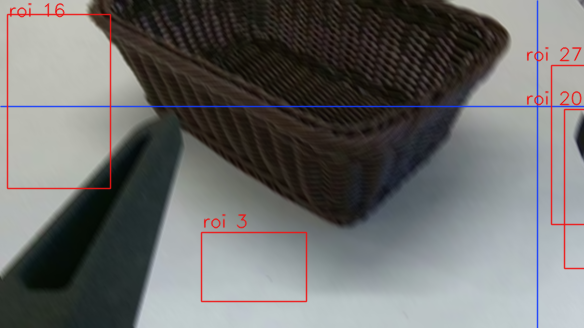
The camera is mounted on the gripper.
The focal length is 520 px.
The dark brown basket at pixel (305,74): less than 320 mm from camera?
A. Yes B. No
B
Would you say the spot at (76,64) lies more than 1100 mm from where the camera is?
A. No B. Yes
A
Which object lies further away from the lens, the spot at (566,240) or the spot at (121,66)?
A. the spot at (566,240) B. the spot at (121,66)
B
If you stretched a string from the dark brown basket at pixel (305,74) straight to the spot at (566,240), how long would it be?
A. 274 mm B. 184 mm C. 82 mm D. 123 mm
A
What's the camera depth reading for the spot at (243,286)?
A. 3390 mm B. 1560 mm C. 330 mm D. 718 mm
C
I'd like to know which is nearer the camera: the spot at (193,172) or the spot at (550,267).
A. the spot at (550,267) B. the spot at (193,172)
A
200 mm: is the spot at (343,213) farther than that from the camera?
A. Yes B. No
A
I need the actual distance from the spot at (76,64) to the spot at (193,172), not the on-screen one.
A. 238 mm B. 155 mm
A
